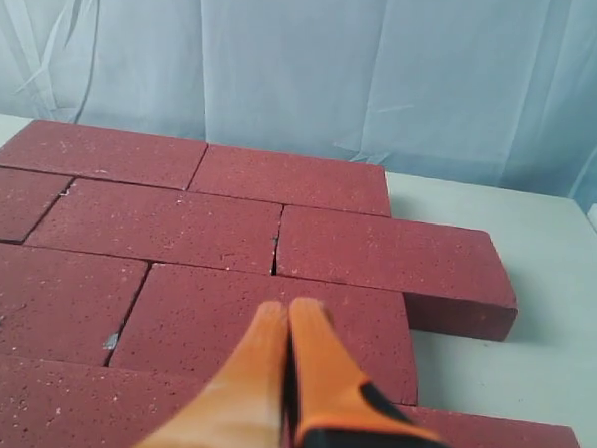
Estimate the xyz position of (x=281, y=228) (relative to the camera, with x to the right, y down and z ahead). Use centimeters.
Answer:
(-1.8, 0.4, 53.3)

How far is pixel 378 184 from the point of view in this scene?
62.2cm

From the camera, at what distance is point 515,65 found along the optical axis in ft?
2.183

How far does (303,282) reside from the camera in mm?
470

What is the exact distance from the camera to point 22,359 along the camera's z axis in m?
0.373

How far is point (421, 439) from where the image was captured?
0.067m

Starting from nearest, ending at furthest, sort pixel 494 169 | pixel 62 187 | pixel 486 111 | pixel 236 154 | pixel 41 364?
pixel 41 364, pixel 62 187, pixel 236 154, pixel 486 111, pixel 494 169

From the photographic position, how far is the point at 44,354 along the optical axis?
381mm

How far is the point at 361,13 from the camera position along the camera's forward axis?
0.652 meters

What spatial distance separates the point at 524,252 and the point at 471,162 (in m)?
0.186

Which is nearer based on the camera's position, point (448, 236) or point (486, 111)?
point (448, 236)

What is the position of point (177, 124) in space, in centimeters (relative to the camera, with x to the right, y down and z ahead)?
(-19.3, -15.9, 78.4)

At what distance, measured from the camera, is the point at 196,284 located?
45.3 cm

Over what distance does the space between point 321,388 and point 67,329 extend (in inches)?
14.89

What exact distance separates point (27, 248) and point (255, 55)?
40.3cm

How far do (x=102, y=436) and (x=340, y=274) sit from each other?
0.245 metres

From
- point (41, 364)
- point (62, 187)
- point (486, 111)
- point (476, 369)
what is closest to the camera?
point (41, 364)

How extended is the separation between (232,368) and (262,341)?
1.0 centimetres

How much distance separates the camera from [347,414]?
0.239 ft

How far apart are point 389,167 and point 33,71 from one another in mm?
575

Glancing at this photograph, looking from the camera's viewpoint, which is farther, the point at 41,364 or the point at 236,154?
the point at 236,154

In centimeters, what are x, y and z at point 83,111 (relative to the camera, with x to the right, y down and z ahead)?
(-34.7, -18.1, 79.3)

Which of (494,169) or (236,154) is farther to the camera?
(494,169)
